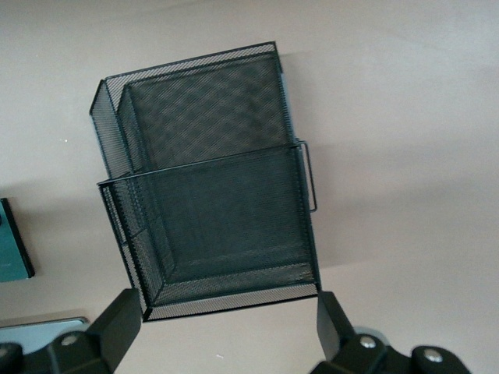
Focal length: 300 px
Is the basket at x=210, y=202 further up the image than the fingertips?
yes
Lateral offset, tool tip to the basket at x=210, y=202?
left: 5.7 cm
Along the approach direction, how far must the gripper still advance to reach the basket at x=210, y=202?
approximately 35.9 cm
